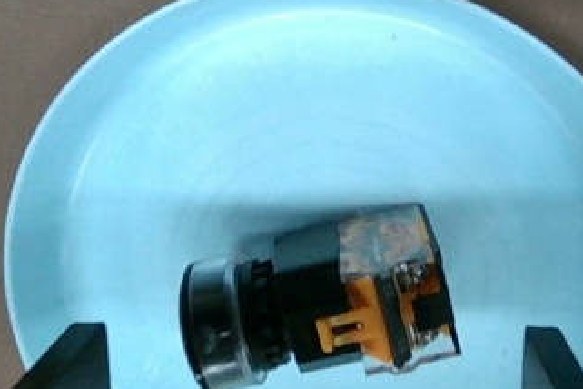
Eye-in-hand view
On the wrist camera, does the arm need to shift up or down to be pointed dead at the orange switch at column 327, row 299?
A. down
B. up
B.
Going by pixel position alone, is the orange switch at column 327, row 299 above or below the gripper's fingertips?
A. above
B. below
A.
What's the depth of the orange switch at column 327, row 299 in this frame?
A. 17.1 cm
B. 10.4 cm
A.
